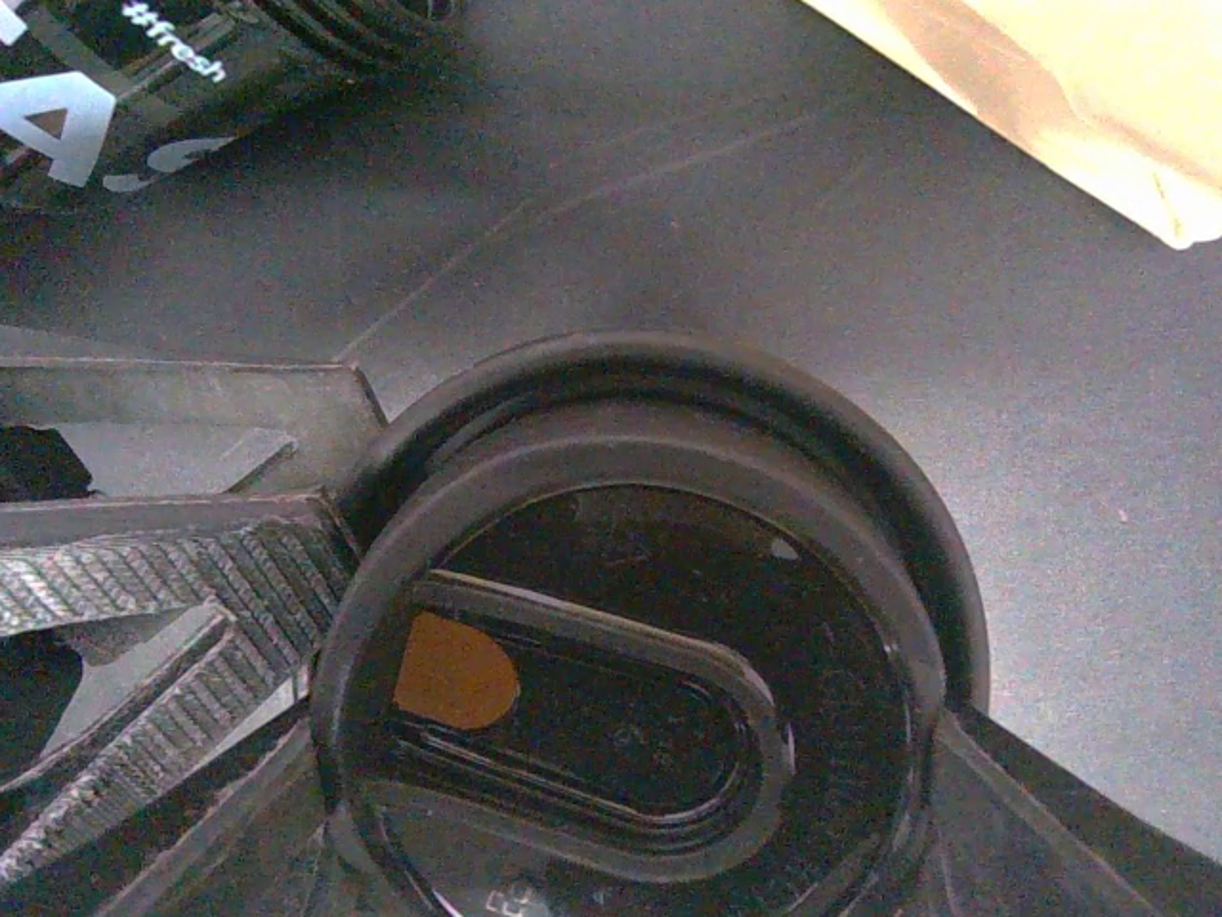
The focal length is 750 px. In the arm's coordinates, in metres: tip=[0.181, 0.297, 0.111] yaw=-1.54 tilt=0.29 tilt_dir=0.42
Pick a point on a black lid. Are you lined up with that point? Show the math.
Black lid: at (650, 652)
Going straight down, the gripper lands at: (624, 721)
Gap right in the picture: about 0.003 m
Gap up in the picture: about 0.016 m
Picture right, in the arm's axes = (cos(yaw), sin(yaw)) = (cos(-1.54), sin(-1.54)) = (0.031, -1.000)
Picture up, in the arm's axes = (-sin(yaw), cos(yaw)) = (1.000, 0.031)
Move = gap right * picture right + gap up * picture up = 0.003 * (0.031, -1.000) + 0.016 * (1.000, 0.031) = (0.016, -0.003) m
New position = tip + move = (0.181, 0.297) + (0.016, -0.003) = (0.197, 0.294) m
Distance to move = sqrt(0.016^2 + (-0.003)^2) = 0.016 m
Lined up (within 0.02 m)? 0.016 < 0.02, so yes
